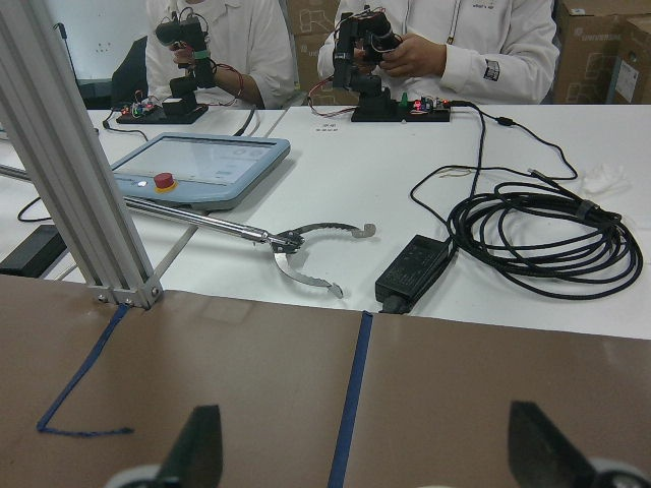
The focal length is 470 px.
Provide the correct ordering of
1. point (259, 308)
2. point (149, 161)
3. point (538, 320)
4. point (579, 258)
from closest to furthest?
1. point (259, 308)
2. point (538, 320)
3. point (579, 258)
4. point (149, 161)

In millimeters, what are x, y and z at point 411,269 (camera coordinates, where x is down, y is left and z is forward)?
(30, -98, 552)

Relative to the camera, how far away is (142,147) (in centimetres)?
90.3

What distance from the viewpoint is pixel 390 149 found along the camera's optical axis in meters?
0.863

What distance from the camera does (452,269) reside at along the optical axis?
0.587m

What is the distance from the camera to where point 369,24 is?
972 mm

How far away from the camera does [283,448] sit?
13.48 inches

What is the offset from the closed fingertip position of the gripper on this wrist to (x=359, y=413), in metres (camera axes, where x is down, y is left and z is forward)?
(0.071, -0.012, 0.198)

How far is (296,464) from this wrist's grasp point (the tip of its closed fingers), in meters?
0.201

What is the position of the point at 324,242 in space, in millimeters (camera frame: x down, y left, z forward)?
(-2, 4, 660)

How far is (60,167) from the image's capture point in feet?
1.243

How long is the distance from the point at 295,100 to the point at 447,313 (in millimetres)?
1011

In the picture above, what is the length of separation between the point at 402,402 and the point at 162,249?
17.69 inches

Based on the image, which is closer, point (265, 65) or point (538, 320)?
point (538, 320)

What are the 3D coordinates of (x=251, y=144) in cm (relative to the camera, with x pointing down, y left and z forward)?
(-18.1, 13.8, 86.1)

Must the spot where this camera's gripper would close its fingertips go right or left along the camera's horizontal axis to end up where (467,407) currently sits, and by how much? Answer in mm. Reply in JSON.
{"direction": "right", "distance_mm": 93}

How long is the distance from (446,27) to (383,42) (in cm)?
23.1

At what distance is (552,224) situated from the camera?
632 millimetres

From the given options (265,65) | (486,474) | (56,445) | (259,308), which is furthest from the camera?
(265,65)

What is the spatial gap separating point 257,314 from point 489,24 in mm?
990

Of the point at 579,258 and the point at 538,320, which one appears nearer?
the point at 538,320

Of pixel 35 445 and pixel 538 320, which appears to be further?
pixel 538 320

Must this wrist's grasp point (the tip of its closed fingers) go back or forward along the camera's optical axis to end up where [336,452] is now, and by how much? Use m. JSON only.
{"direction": "forward", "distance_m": 0.175}

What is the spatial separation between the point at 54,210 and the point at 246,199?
37.6 centimetres

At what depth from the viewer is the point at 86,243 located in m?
0.429

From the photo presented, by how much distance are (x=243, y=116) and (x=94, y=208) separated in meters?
0.701

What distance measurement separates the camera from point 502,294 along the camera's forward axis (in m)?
0.548
